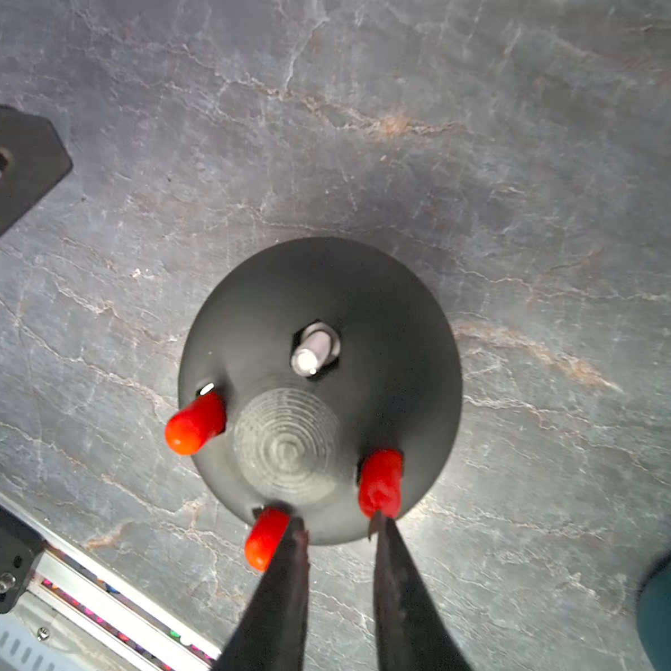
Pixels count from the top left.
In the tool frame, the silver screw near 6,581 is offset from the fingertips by 24.6 cm to the left, 19.3 cm down and 10.7 cm forward.
